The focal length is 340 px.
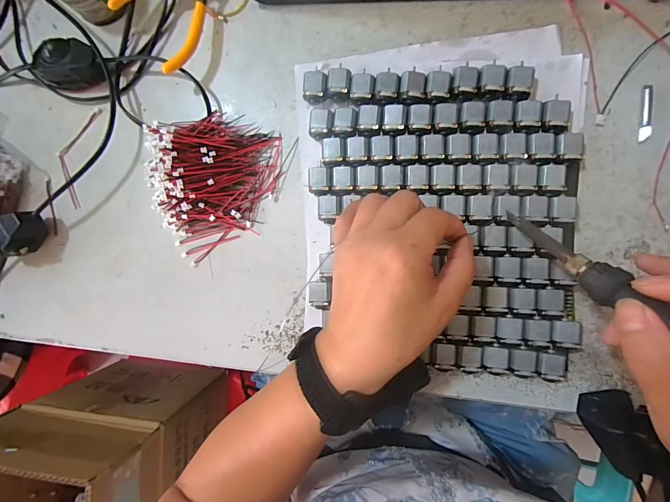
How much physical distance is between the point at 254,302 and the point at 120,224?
153 mm

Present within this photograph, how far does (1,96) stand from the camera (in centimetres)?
34.1

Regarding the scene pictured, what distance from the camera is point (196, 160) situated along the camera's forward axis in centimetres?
28.4

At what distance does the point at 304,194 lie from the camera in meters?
0.300

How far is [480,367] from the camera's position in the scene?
26.7 centimetres

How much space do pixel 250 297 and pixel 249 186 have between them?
9.9cm

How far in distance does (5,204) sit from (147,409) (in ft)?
1.059

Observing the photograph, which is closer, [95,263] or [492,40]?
[492,40]

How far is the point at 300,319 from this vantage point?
0.305 meters

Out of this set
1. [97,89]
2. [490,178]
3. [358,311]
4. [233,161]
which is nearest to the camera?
[358,311]

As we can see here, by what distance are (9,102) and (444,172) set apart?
1.389 feet

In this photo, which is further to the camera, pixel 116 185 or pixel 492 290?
pixel 116 185

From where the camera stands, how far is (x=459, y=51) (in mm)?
274

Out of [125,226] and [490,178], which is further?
[125,226]

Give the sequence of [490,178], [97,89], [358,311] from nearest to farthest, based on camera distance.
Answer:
[358,311]
[490,178]
[97,89]

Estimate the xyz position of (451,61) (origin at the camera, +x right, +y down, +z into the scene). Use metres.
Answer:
(0.092, -0.150, 0.272)

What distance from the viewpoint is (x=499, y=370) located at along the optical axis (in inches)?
10.41

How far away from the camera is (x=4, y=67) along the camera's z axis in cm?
33.6

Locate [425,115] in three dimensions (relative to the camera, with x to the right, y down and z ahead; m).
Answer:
(0.070, -0.105, 0.267)

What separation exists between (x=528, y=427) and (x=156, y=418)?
18.49 inches

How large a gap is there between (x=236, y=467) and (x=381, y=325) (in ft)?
0.485

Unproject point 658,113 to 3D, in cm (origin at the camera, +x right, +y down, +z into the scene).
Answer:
(24.0, -10.2, 25.5)

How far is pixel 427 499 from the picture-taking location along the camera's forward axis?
199 millimetres
